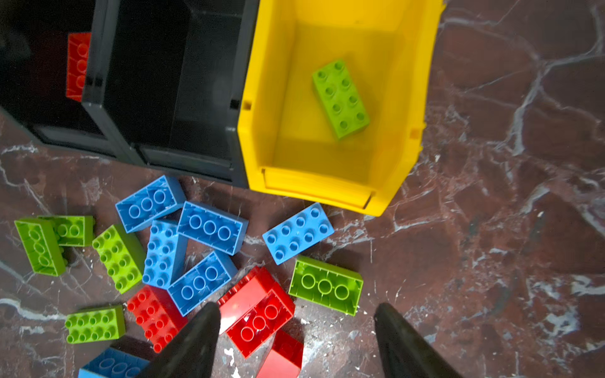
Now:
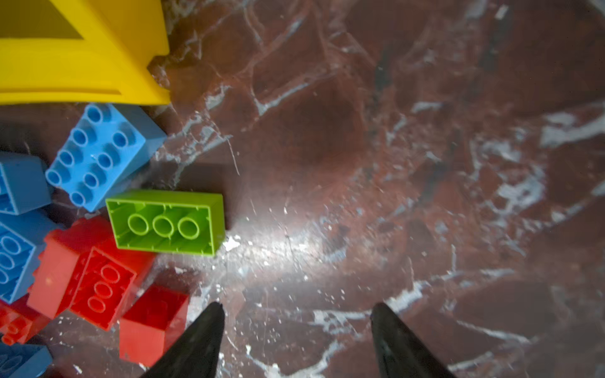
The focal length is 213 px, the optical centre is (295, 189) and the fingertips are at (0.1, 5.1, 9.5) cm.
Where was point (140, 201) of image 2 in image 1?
[318, 266]
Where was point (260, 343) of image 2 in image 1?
out of view
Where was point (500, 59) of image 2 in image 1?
[541, 236]
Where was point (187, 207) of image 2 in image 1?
[347, 278]
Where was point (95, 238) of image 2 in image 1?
[270, 283]
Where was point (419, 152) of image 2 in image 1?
[493, 278]
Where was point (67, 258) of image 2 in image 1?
[258, 293]
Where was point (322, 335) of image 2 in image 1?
out of view
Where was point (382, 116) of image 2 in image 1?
[470, 250]
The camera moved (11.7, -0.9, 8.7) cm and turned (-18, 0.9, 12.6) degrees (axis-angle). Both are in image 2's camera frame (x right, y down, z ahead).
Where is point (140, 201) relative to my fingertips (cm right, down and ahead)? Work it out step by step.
In image 1: (318, 266)
Lens distortion: small
With the camera's turn undone = (318, 266) rotated by (18, -0.9, -12.6) degrees = (322, 190)
Parallax in x = 322 − 140 = 182 px
Pixels from centre = 322 − 295 = 27 px
Depth = (focal length × move right − pixels from centre × move ahead) / parallax = (213 × 11.7 − 27 × 8.7) / 182 = (2492.1 − 234.9) / 182 = 2257.2 / 182 = 12.4 cm
Right of the camera = (x − centre x) × depth / focal length = (140 − 295) × 12.4 / 213 = -9.0 cm
Down from the camera = (y − centre y) × depth / focal length = (201 − 189) × 12.4 / 213 = 0.7 cm
From the fingertips = (right, down, depth) − fingertips = (-9.0, 0.7, 12.4) − (0.1, 5.1, 9.5) = (-9.1, -4.4, 2.9) cm
Between the fingers? no
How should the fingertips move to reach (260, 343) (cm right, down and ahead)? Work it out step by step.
In image 1: out of view, so can't triangulate
Depth by eye ≈ 18.5 cm
Right of the camera ≈ -3.0 cm
Down from the camera ≈ 12.5 cm
From the fingertips = (right, down, depth) − fingertips = (-3.0, 12.5, 18.5) − (0.1, 5.1, 9.5) = (-3.1, 7.4, 9.0) cm
Between the fingers? no
